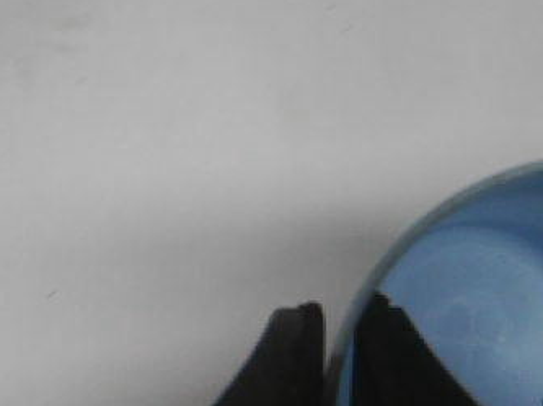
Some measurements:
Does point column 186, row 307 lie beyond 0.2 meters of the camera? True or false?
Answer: true
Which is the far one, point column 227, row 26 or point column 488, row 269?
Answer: point column 227, row 26
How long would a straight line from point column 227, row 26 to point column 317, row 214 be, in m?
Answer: 0.069 meters
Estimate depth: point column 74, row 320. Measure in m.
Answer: 0.256 meters
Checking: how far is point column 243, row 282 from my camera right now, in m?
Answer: 0.260 meters
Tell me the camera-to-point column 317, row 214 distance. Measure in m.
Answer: 0.264 meters
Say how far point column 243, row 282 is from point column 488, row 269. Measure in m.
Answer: 0.097 meters
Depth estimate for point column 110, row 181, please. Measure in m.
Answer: 0.260 meters
